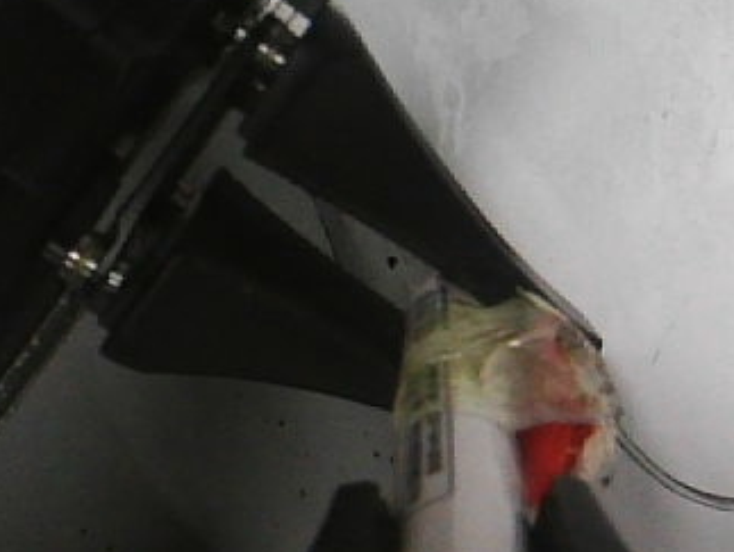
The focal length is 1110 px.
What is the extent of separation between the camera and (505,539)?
0.102 m

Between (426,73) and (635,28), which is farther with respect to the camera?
(426,73)

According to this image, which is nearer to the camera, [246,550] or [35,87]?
[35,87]

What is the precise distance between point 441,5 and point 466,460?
19.9 cm

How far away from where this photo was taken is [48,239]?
0.160 metres

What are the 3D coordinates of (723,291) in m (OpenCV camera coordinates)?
(0.077, 0.003, 0.235)

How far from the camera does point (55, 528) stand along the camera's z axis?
121.0cm

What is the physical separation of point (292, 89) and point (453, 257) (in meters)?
0.038

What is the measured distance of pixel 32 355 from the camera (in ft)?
0.566

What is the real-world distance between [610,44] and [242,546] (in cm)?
101.4

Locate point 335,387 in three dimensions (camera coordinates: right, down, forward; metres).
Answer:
(-0.005, 0.018, 0.184)

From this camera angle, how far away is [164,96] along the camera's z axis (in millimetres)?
155

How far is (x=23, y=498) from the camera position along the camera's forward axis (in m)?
1.222

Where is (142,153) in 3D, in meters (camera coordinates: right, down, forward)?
(-0.031, -0.017, 0.160)

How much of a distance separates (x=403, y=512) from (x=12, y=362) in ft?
0.277

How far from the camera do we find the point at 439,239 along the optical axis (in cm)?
17.0

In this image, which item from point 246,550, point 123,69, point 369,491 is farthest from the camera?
point 246,550

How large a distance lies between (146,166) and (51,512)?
1128 mm

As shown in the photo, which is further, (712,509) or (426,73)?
(426,73)

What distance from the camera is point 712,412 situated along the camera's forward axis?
23.6cm

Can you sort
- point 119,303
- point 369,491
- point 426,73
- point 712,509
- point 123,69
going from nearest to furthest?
1. point 369,491
2. point 123,69
3. point 119,303
4. point 712,509
5. point 426,73

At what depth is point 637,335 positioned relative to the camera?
0.818 feet

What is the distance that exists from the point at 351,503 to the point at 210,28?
7.2cm
